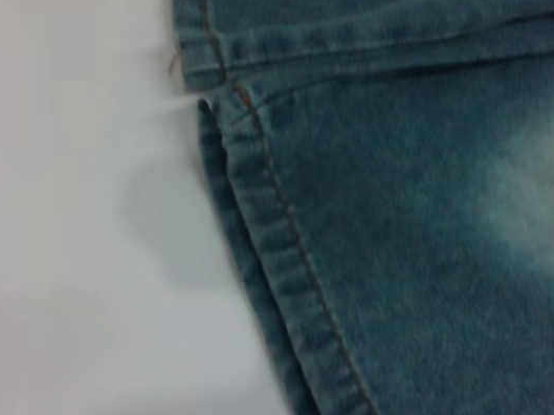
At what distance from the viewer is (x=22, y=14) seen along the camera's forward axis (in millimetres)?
254

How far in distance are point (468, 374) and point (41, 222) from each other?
6.04 inches

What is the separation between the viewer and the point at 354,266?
0.22 metres

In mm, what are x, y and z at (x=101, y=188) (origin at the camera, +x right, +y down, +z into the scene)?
(-63, -7, 230)

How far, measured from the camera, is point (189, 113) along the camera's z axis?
0.795ft

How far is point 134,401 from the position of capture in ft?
0.67

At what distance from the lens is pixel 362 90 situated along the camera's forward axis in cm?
24.1

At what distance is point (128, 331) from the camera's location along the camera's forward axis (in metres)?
0.21

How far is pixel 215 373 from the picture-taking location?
209 millimetres

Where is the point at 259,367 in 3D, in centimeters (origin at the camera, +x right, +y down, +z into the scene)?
(-0.6, 5.3, 21.1)

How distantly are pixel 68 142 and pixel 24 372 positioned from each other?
82 mm

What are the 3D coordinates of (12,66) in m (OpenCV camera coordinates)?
(-0.100, -0.053, 0.245)

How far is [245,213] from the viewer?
22.6 centimetres

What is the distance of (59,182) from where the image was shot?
23.0 cm

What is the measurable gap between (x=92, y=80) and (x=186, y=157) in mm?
48

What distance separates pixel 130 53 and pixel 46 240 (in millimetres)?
79

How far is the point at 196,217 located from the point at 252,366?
56mm
